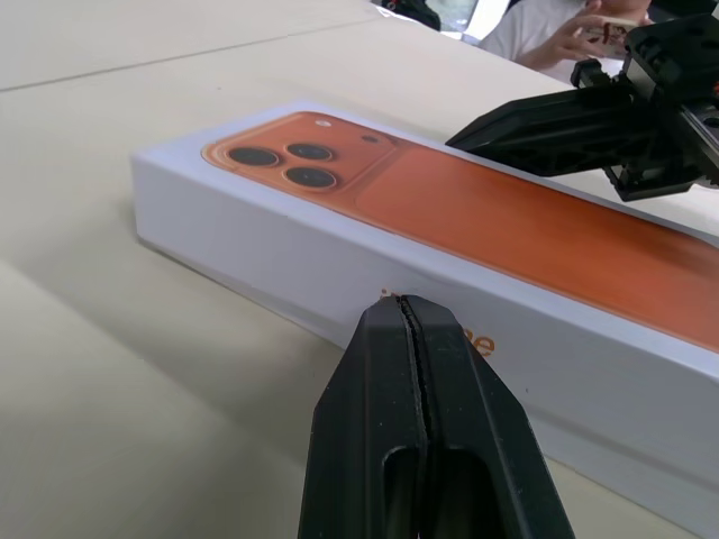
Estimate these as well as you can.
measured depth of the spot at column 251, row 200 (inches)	4.2
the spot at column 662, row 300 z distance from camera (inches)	4.0
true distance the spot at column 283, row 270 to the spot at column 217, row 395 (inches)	1.4
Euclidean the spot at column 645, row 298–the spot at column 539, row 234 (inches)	1.2
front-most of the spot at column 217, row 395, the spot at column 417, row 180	spot at column 217, row 395
